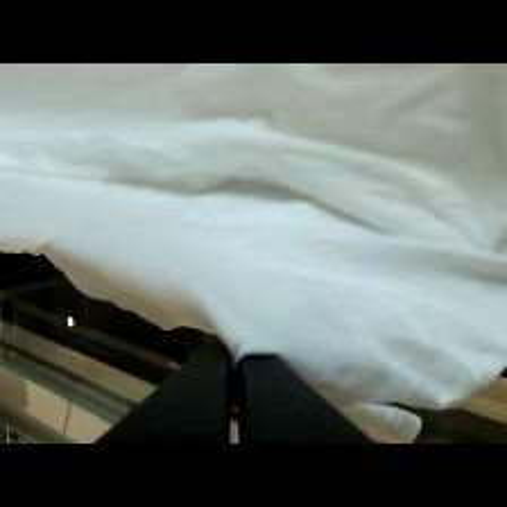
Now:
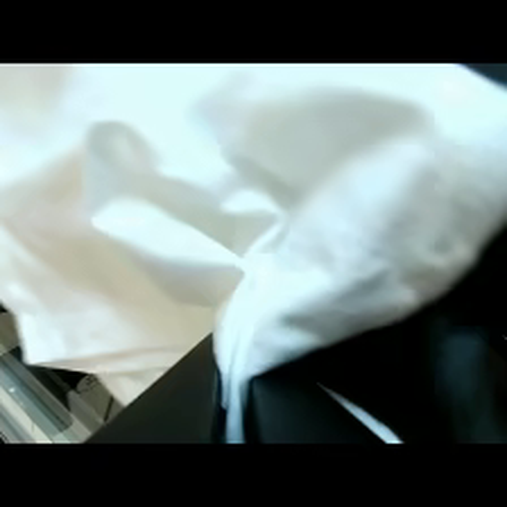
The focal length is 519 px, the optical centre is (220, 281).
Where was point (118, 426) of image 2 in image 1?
on the gripper
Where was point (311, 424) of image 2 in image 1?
on the gripper
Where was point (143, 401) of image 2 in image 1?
on the gripper
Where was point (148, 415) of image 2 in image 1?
on the gripper
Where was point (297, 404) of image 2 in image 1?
on the gripper
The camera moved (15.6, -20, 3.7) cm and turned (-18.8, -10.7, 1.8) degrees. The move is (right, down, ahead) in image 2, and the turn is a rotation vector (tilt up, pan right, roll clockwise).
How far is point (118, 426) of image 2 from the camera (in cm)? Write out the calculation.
In image 1: it moves with the camera, so can't triangulate
Estimated depth ≈ 10.4 cm
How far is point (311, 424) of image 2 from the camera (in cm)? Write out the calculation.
In image 1: it moves with the camera, so can't triangulate
Estimated depth ≈ 10.5 cm
